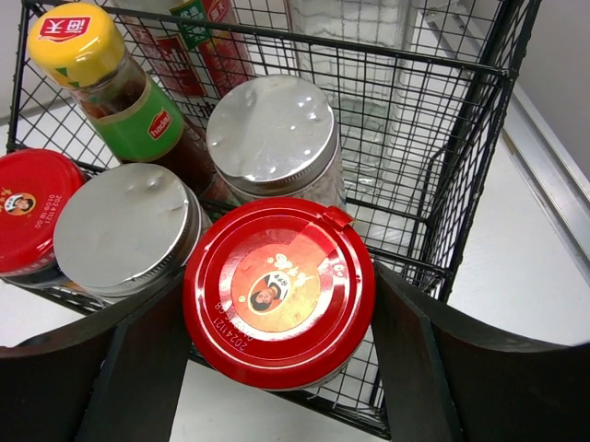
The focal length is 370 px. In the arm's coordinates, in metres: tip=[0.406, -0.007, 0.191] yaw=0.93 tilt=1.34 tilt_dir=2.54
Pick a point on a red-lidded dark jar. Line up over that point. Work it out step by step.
Red-lidded dark jar: at (40, 179)
Going straight down, the gripper lands at: (284, 270)
Offset right in the image ≈ -0.119 m
Offset up in the image ≈ 0.049 m
Image right, in the arm's axes = (cos(yaw), sin(yaw)) = (cos(0.93), sin(0.93)) = (0.598, 0.802)
Image up, in the arm's axes = (-sin(yaw), cos(yaw)) = (-0.802, 0.598)
Move = offset right · image right + offset up · image up = -0.119 · (0.598, 0.802) + 0.049 · (-0.802, 0.598) = (-0.110, -0.066) m
Target = tip + move = (0.406, -0.007) + (-0.110, -0.066) = (0.296, -0.073) m
Length of the move = √((-0.110)² + (-0.066)²) = 0.128 m
Lined up before moving (within 0.02 m)? 0.128 ≥ 0.02, so no
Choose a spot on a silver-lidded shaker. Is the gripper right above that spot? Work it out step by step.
Silver-lidded shaker: at (273, 137)
Going straight down, the gripper lands at: (284, 270)
Offset right in the image ≈ -0.001 m
Offset up in the image ≈ 0.049 m
Image right, in the arm's axes = (cos(yaw), sin(yaw)) = (cos(0.93), sin(0.93)) = (0.598, 0.802)
Image up, in the arm's axes = (-sin(yaw), cos(yaw)) = (-0.802, 0.598)
Move = offset right · image right + offset up · image up = -0.001 · (0.598, 0.802) + 0.049 · (-0.802, 0.598) = (-0.040, 0.029) m
Target = tip + move = (0.406, -0.007) + (-0.040, 0.029) = (0.366, 0.022) m
Length of the move = √((-0.040)² + 0.029²) = 0.049 m
Lined up (within 0.02 m)? 0.049 ≥ 0.02, so no
